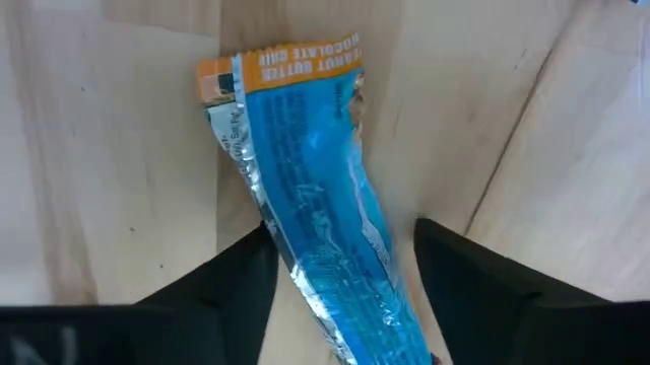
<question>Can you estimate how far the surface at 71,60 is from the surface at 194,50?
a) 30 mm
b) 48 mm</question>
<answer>a)</answer>
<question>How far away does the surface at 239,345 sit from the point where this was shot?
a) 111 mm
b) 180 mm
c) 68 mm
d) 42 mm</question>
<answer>c)</answer>
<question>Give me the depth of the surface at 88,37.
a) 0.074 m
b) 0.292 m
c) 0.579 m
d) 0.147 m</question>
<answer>a)</answer>
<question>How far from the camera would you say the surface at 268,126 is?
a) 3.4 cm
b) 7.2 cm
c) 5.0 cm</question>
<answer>b)</answer>
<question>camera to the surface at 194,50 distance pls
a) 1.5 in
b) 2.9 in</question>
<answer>b)</answer>
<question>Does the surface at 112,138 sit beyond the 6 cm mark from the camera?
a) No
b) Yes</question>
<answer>b)</answer>
